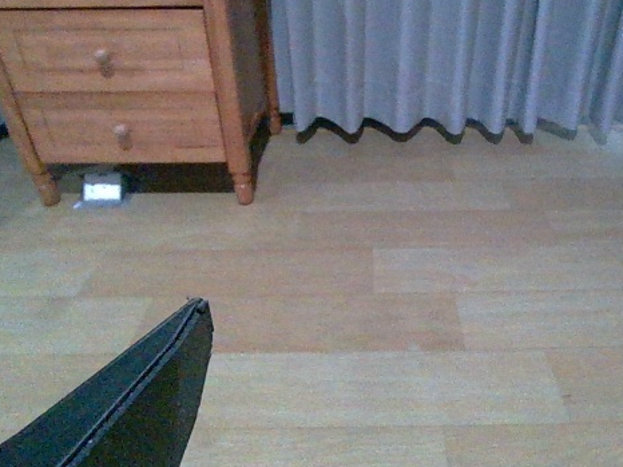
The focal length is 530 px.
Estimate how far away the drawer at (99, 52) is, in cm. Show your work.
Actual span ≈ 14.4 cm
Endpoints: (99, 10), (99, 91)
Span in the image = 91 − 10 = 81 px
Depth = focal length × actual span ÷ span in the image = 530 × 14.4 ÷ 81 = 94.2 cm
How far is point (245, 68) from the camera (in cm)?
105.0
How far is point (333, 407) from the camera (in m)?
0.72
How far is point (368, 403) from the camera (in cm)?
73.0
